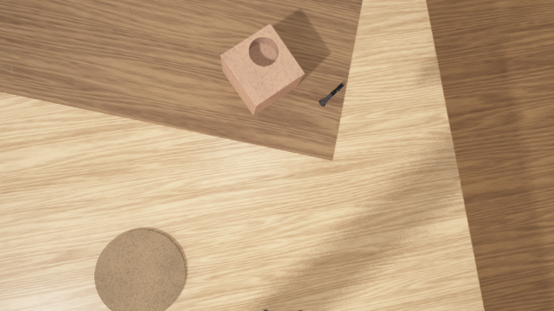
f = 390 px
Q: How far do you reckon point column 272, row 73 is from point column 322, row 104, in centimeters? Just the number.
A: 9
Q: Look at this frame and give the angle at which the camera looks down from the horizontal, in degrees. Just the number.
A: 83
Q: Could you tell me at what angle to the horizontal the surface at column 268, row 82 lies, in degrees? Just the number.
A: 0
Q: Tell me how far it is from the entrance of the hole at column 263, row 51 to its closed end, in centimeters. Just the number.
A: 2
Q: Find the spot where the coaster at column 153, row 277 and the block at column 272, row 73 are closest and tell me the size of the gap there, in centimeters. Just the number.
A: 17
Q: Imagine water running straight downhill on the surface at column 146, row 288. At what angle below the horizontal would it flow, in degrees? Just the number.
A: 0
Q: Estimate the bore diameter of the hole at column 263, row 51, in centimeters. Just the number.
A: 3
